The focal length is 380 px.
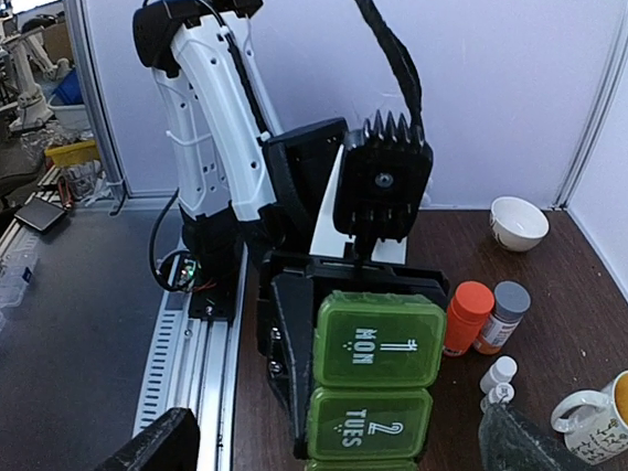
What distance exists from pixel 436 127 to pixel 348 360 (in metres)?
0.641

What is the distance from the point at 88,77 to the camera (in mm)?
543

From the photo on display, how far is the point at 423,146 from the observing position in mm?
137

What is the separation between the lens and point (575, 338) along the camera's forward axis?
0.487 m

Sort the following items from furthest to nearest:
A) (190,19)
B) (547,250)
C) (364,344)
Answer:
(547,250) > (190,19) > (364,344)

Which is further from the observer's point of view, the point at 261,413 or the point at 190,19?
the point at 261,413

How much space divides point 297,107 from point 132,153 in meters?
0.336

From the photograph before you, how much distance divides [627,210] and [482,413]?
1.709ft

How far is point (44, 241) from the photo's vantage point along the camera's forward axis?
0.628 m

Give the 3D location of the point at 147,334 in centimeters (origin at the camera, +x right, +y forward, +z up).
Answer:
(-24.2, 49.5, -14.3)

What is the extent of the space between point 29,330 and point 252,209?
0.486 metres

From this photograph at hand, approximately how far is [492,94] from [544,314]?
0.412 meters

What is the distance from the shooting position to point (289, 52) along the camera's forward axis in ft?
1.853

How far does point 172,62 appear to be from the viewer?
316mm

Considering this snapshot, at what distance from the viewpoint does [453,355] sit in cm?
47.7

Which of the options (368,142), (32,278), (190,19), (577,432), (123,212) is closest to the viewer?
(368,142)

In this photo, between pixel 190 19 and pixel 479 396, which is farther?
pixel 479 396

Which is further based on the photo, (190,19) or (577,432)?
(577,432)

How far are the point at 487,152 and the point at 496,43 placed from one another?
23.3 cm

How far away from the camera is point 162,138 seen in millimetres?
655

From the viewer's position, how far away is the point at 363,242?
17.7 centimetres

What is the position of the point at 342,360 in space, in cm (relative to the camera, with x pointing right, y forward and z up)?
(0.8, 10.9, -3.8)

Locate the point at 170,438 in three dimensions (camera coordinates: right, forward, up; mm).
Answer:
(-37, 80, -51)
